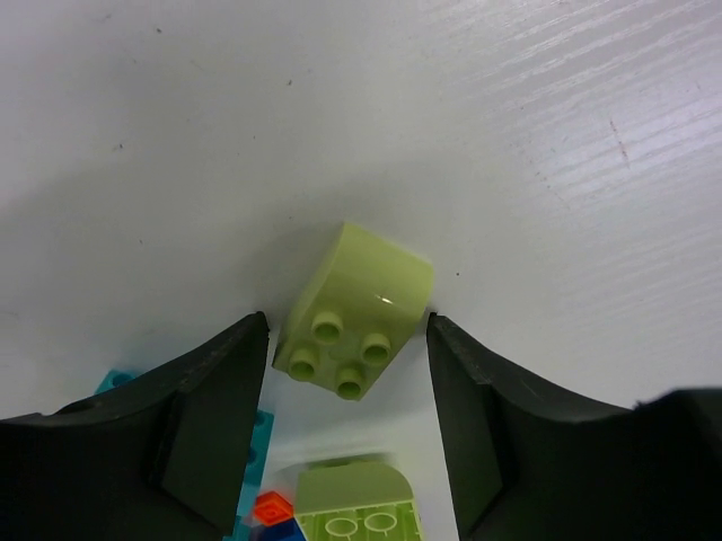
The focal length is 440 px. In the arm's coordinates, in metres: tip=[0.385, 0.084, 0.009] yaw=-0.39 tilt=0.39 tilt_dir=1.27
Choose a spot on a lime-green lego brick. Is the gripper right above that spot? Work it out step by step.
Lime-green lego brick: at (359, 309)
Going straight down, the gripper lands at: (345, 325)
Gap right in the picture ≈ 0.005 m
Gap up in the picture ≈ 0.015 m
Picture right, in the arm's axes = (cos(yaw), sin(yaw)) = (cos(-0.39), sin(-0.39)) = (0.925, -0.380)
Picture up, in the arm's axes = (-sin(yaw), cos(yaw)) = (0.380, 0.925)
Move = gap right · picture right + gap up · picture up = 0.005 · (0.925, -0.380) + 0.015 · (0.380, 0.925) = (0.010, 0.012) m
New position = tip + move = (0.385, 0.084) + (0.010, 0.012) = (0.395, 0.096) m
Distance to move = √(0.010² + 0.012²) = 0.016 m
Lined up (within 0.02 m)? 0.016 < 0.02, so yes
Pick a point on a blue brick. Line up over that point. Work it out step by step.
Blue brick: at (264, 419)
Going straight down, the gripper lands at: (345, 325)
Gap right in the picture ≈ -0.033 m
Gap up in the picture ≈ -0.044 m
Picture right, in the arm's axes = (cos(yaw), sin(yaw)) = (cos(-0.39), sin(-0.39)) = (0.925, -0.380)
Picture up, in the arm's axes = (-sin(yaw), cos(yaw)) = (0.380, 0.925)
Move = gap right · picture right + gap up · picture up = -0.033 · (0.925, -0.380) + (-0.044) · (0.380, 0.925) = (-0.047, -0.028) m
New position = tip + move = (0.385, 0.084) + (-0.047, -0.028) = (0.338, 0.056) m
Distance to move = √((-0.047)² + (-0.028)²) = 0.055 m
Already lined up (within 0.02 m)? 0.055 ≥ 0.02, so no
